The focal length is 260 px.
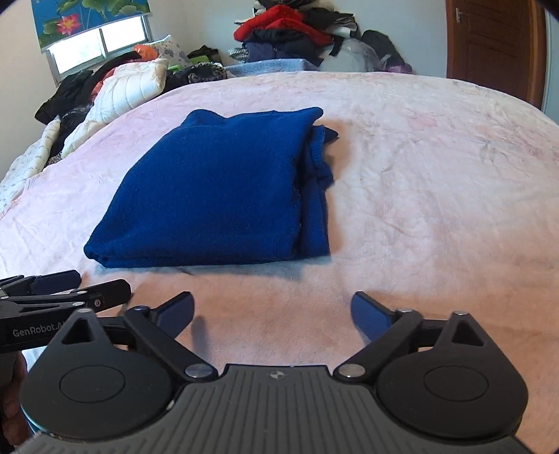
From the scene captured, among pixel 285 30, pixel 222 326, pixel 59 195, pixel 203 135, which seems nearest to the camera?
pixel 222 326

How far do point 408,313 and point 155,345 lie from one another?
3.49 inches

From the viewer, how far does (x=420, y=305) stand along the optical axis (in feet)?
0.445

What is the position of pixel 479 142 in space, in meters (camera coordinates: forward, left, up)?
(0.261, -0.279, 0.125)

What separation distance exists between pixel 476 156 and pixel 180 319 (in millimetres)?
340

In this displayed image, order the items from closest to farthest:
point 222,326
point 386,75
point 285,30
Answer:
point 222,326
point 386,75
point 285,30

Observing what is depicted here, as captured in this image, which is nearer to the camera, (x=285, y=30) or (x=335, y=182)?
(x=335, y=182)

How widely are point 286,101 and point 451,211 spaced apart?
37.0 centimetres

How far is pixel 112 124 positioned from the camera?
2.077 feet

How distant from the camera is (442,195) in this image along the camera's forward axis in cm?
20.0

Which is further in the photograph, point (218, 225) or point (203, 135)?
point (203, 135)

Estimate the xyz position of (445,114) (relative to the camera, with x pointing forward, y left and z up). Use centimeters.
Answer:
(33.3, -28.1, 19.8)

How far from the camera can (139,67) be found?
29.46 inches

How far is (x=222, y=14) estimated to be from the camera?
6.397ft

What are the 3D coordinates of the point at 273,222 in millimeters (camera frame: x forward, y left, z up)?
(185, 3, 8)

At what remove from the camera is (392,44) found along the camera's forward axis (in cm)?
152.1

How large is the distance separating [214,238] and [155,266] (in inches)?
2.31

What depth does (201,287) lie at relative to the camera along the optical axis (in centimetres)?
17.4

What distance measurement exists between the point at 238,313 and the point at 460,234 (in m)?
0.174

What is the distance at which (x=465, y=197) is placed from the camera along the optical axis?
0.192m

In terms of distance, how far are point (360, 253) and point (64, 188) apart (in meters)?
0.509

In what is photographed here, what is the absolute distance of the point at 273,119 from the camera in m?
0.291

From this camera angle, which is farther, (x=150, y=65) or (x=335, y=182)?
(x=150, y=65)
